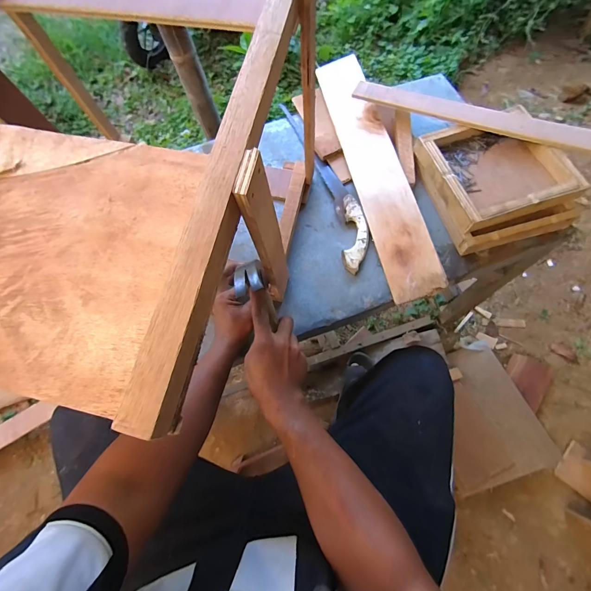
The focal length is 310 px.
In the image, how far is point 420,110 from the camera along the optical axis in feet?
2.15

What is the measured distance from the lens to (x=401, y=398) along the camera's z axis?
52.8 cm

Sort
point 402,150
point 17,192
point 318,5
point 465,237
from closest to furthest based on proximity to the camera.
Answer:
point 17,192
point 465,237
point 402,150
point 318,5

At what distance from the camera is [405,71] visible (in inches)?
61.26

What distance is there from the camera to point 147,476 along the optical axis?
33.8 centimetres

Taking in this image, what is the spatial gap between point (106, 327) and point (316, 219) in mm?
486

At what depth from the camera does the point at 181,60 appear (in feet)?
3.45

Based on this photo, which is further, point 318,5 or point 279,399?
point 318,5

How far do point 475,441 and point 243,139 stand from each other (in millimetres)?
1100

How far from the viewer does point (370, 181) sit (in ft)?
2.15

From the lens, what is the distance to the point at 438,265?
0.57 m

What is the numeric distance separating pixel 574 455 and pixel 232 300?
1.13 metres

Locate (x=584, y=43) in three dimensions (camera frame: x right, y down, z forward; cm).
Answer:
(149.7, -130.2, 157.8)

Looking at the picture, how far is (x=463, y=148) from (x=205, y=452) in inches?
43.34

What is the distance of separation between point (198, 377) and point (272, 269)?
0.19 metres

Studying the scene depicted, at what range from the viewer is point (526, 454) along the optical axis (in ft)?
3.00

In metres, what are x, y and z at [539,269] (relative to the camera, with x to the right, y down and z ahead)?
(0.948, -0.102, 1.187)

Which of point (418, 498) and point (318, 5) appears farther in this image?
point (318, 5)

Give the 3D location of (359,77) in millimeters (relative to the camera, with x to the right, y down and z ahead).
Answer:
(155, -530, 742)

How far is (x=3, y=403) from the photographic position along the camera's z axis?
1.11m

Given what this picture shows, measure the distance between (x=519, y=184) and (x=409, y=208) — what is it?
215mm

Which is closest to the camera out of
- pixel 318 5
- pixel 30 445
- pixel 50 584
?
pixel 50 584

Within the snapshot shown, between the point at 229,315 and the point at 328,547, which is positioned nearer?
the point at 328,547
